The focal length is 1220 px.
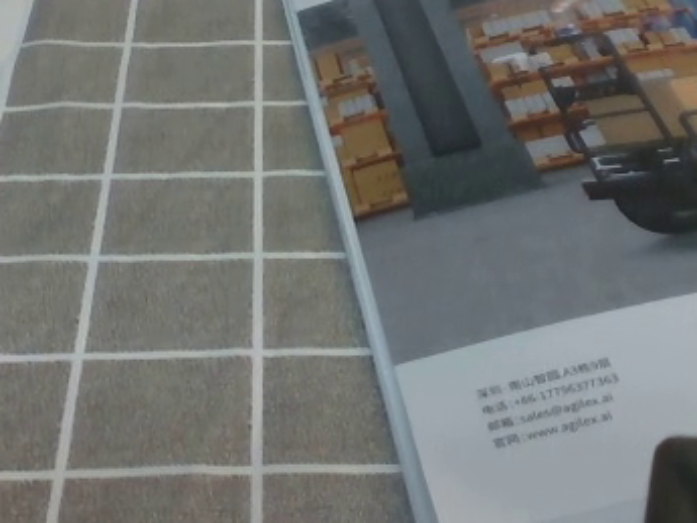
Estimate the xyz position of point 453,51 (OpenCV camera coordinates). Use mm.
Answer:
(36, -73, 424)

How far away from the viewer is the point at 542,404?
0.307 metres

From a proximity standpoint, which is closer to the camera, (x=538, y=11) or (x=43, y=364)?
(x=43, y=364)

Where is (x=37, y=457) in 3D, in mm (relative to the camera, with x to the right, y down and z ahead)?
(-77, 49, 300)

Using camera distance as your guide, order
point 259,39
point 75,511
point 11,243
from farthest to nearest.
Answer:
1. point 259,39
2. point 11,243
3. point 75,511

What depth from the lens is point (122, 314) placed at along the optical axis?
33.7 cm

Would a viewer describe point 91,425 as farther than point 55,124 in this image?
No

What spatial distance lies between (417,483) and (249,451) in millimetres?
42

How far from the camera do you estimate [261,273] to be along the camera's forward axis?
351 mm

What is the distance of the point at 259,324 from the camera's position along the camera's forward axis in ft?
1.102

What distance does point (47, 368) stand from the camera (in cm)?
32.1

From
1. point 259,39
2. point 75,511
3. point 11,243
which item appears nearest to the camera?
point 75,511

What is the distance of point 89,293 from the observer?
34.3 centimetres

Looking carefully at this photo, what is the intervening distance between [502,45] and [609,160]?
73mm

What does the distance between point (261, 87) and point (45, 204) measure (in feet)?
0.304

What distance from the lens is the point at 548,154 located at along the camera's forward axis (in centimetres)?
37.4

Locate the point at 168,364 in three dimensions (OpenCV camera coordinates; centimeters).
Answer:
(-4.8, 2.8, 32.4)

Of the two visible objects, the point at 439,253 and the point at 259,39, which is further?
the point at 259,39

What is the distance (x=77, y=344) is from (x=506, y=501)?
12.1 cm

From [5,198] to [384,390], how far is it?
139 mm

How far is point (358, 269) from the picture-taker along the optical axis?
0.351 metres

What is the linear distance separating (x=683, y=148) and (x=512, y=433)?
0.116 m

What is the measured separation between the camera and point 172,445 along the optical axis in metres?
0.304
